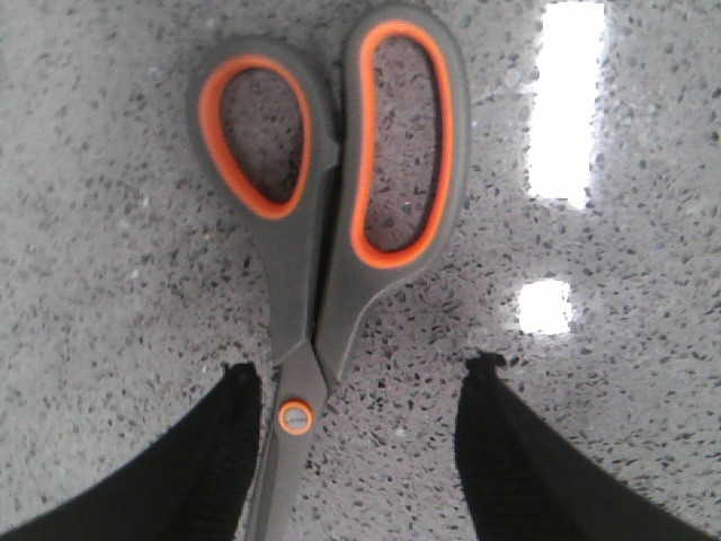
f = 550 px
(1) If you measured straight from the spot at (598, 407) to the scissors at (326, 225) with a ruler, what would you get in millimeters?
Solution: 98
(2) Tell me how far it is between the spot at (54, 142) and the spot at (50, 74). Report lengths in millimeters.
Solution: 20
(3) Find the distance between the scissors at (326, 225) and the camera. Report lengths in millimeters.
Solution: 158
